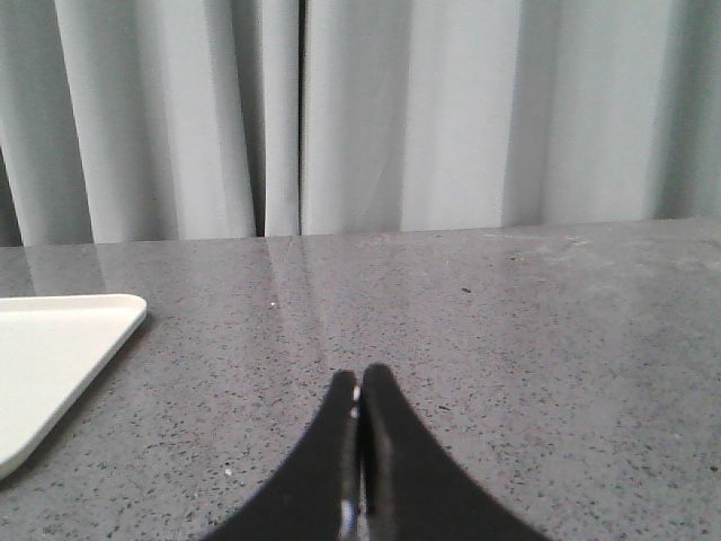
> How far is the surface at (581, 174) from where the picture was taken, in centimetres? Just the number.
66.8
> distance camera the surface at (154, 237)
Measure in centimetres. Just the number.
67.9
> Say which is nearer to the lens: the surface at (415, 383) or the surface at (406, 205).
surface at (415, 383)
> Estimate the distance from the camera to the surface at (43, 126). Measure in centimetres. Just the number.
63.4
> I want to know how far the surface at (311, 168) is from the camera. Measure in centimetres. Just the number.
62.6
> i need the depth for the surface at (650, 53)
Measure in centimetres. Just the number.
60.0
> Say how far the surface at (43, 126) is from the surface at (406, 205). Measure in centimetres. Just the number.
42.8
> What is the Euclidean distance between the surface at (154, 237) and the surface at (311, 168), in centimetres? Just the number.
21.6
